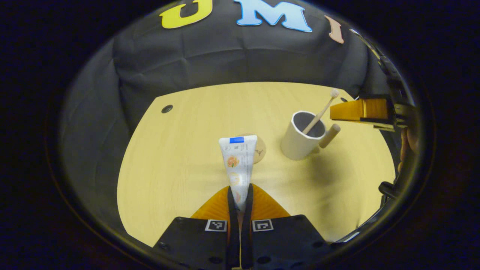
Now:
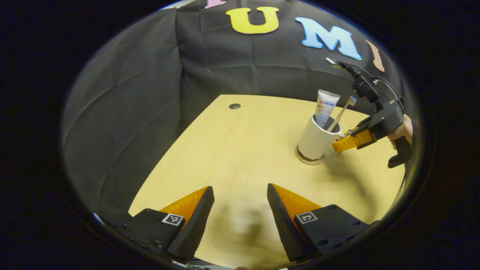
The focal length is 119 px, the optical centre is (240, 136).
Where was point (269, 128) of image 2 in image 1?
[201, 126]
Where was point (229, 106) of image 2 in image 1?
[162, 110]
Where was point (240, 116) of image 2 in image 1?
[173, 120]
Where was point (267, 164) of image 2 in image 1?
[202, 172]
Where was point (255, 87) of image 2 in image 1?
[188, 81]
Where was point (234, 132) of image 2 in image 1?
[166, 140]
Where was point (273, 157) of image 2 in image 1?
[208, 162]
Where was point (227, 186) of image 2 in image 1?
[171, 202]
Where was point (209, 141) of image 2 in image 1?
[147, 156]
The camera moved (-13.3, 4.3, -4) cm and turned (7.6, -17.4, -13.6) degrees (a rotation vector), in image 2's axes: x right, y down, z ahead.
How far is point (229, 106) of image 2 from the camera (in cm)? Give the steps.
In image 1: (162, 110)
Lens distortion: too large to triangulate
Depth by eye ≈ 69.7 cm
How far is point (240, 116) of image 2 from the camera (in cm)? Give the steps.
In image 1: (173, 120)
Lens distortion: too large to triangulate
Depth by eye ≈ 59.7 cm
